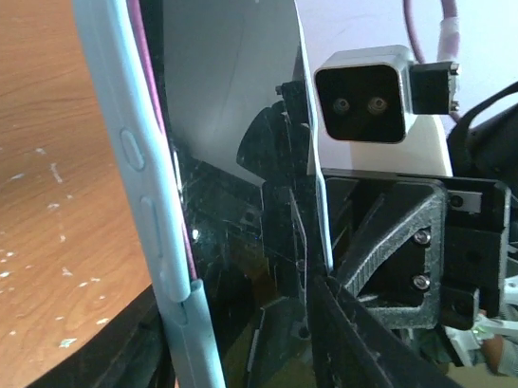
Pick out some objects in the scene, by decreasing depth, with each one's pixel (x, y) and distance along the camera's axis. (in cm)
black plastic object: [359, 103]; 17.9 cm
black plastic object: [392, 260]; 16.7 cm
black plastic object: [434, 86]; 16.2 cm

